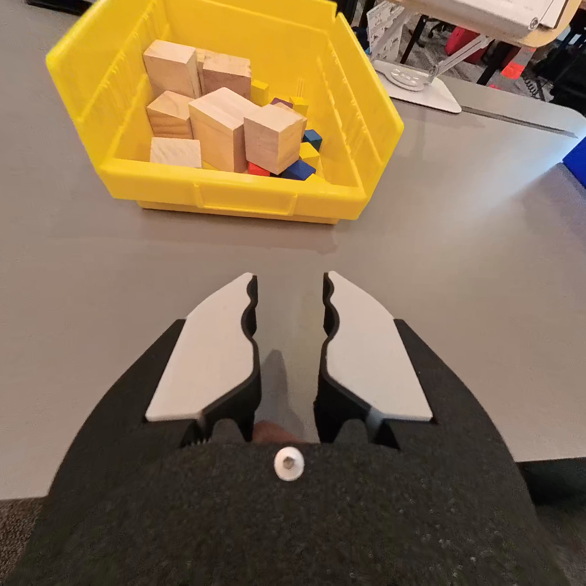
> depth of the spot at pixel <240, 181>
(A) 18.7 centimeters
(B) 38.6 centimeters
(A)
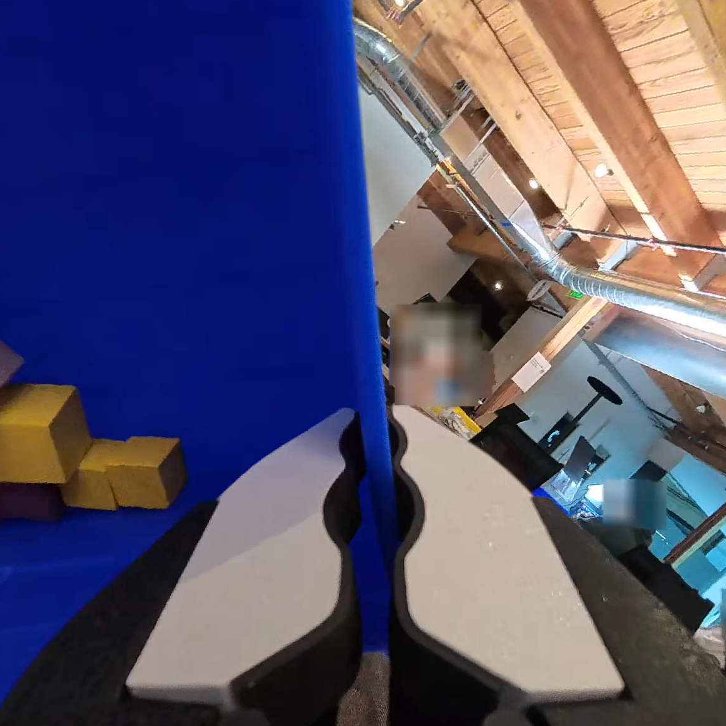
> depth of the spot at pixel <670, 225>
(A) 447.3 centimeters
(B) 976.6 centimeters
(A)
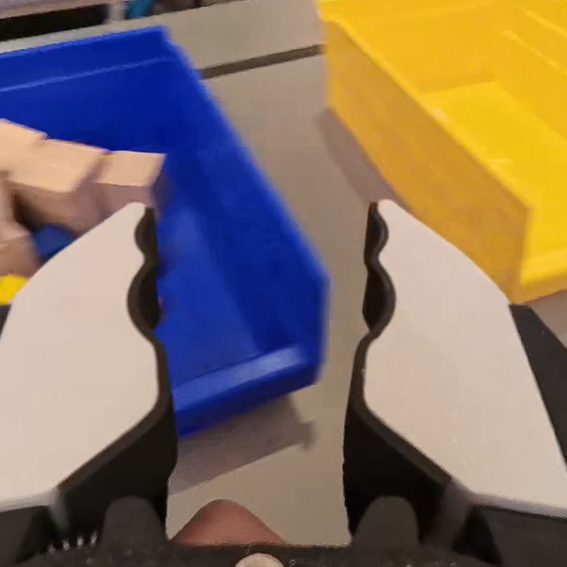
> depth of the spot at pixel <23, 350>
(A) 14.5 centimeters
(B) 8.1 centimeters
(B)
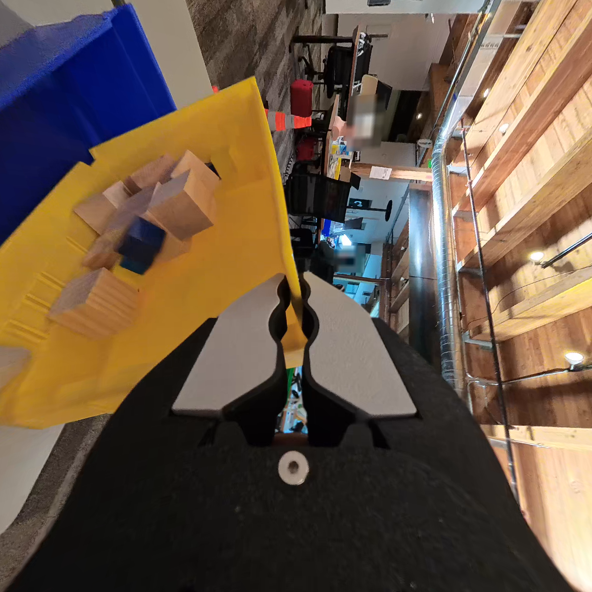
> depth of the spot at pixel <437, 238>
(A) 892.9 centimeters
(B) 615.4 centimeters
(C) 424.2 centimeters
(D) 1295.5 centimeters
(C)
